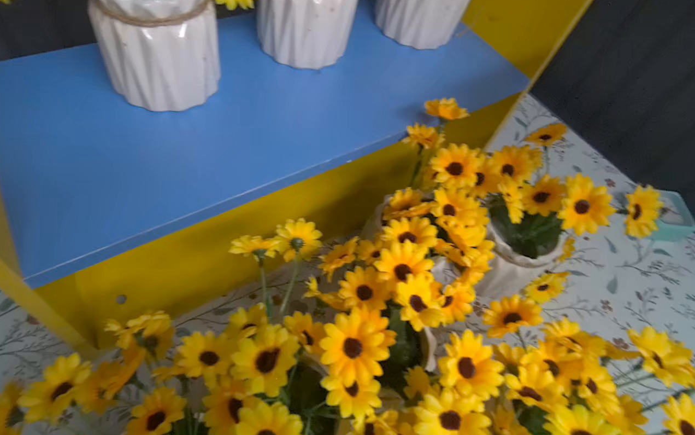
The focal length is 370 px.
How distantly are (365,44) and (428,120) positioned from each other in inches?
4.49

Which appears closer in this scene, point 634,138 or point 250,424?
point 250,424

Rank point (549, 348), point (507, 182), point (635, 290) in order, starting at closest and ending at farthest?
point (549, 348), point (507, 182), point (635, 290)

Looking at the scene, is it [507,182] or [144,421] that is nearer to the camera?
[144,421]

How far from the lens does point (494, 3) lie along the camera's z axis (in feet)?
1.477

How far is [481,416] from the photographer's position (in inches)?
7.76

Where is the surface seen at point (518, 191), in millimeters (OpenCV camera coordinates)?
(142, -19, 335)

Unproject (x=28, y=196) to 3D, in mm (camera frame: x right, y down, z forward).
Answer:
(-212, -14, 220)

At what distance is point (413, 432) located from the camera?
217mm

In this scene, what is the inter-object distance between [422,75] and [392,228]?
0.193m

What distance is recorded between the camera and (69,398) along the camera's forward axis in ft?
0.537

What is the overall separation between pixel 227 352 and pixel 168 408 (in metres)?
0.044

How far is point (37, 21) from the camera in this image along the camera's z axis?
39.4 centimetres

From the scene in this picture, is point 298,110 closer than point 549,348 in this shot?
No

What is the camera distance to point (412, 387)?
9.79 inches

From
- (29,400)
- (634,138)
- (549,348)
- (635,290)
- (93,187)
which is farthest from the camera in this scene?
(634,138)

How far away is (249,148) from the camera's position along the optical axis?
0.952 feet

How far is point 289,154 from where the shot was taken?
0.970 feet

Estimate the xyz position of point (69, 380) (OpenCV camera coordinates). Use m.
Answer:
(-0.150, 0.082, 0.176)

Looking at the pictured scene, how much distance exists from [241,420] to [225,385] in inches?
1.36

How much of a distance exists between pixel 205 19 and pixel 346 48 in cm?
16.6

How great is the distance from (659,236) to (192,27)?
625 mm

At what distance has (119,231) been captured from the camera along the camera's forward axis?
0.223 meters
